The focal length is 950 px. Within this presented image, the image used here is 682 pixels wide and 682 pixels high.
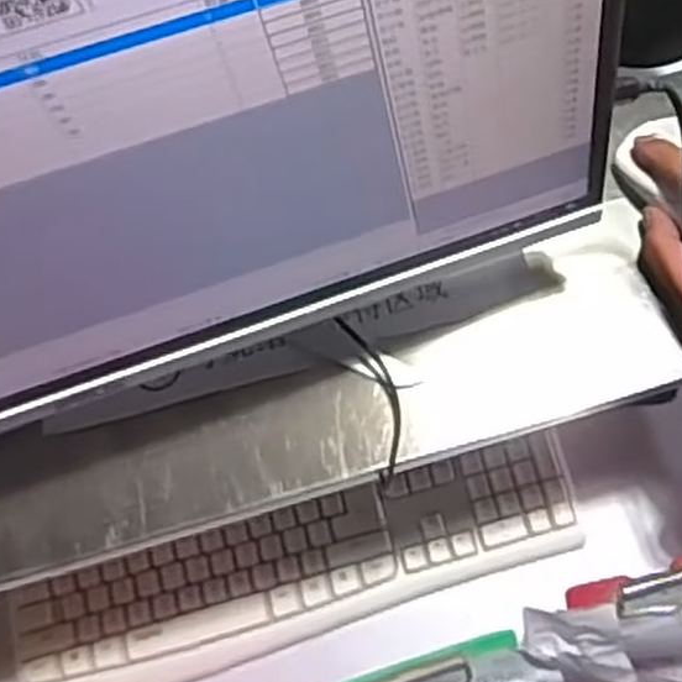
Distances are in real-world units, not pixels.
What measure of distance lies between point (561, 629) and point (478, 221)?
0.836 feet

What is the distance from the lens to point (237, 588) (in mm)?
734

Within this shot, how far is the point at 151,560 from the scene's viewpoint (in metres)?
0.75

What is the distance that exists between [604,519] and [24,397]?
46.1 cm

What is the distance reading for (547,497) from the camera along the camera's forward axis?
0.72 meters

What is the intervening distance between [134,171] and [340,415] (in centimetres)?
36.6

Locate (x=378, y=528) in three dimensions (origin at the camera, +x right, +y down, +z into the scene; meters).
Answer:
(0.031, 0.137, 0.735)

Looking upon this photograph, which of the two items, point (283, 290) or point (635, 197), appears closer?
point (283, 290)

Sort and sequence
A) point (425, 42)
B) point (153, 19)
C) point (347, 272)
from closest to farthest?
1. point (153, 19)
2. point (425, 42)
3. point (347, 272)

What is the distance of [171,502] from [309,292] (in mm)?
156

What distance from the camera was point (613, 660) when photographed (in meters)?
0.58

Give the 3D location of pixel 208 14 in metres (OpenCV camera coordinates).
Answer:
(-0.041, -0.103, 0.295)

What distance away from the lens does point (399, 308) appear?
1.850 feet

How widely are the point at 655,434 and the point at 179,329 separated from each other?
0.44 meters

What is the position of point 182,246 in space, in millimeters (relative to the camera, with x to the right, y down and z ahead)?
(-135, -85, 844)

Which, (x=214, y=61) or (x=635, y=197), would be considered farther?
(x=635, y=197)

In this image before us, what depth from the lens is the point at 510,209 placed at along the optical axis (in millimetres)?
449

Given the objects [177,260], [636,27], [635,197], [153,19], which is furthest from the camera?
[177,260]

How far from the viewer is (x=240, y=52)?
312mm

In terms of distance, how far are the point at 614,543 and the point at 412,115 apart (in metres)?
0.48

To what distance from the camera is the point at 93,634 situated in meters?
0.74

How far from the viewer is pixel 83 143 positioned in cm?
32.9

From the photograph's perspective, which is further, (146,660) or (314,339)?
(146,660)
